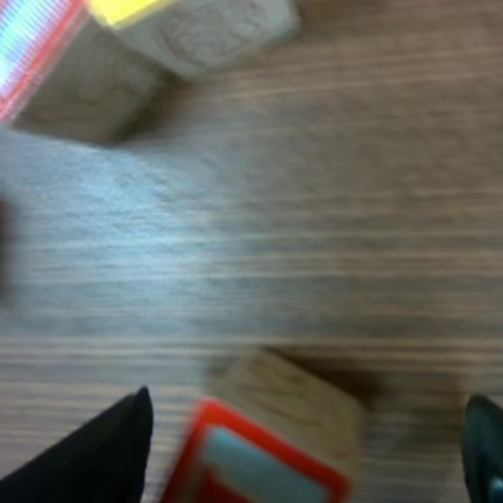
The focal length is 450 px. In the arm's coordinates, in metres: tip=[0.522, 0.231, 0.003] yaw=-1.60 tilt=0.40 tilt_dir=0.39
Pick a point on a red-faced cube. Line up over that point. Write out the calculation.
Red-faced cube: pixel (267, 454)
Spot straight below the gripper: (306, 416)
Gap right in the picture ≈ -0.003 m
Gap up in the picture ≈ 0.001 m
Picture right, in the arm's axes = (cos(yaw), sin(yaw)) = (cos(-1.60), sin(-1.60)) = (-0.029, -1.000)
Picture up, in the arm's axes = (-sin(yaw), cos(yaw)) = (1.000, -0.029)
Move = gap right × picture right + gap up × picture up = -0.003 × (-0.029, -1.000) + 0.001 × (1.000, -0.029) = (0.001, 0.003) m
Goal = tip + move = (0.522, 0.231) + (0.001, 0.003) = (0.523, 0.234) m
Distance to move = √(0.001² + 0.003²) = 0.003 m
Lined up to begin with (within 0.02 m)? 0.003 < 0.02, so yes
